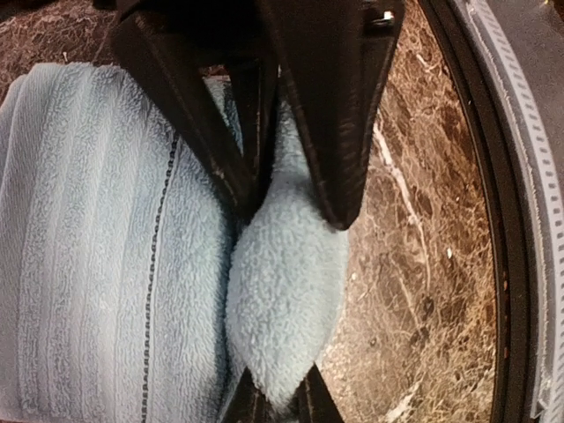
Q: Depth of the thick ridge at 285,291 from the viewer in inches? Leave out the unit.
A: 3.1
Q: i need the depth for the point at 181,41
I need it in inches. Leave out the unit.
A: 2.9
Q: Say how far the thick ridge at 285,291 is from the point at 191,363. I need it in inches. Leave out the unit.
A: 1.9
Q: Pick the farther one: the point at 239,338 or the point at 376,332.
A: point at 376,332
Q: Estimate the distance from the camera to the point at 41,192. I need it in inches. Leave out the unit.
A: 3.7
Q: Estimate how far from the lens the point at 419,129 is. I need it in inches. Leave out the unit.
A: 6.4
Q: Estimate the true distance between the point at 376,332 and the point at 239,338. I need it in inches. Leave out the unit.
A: 3.3
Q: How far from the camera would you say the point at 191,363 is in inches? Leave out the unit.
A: 3.7
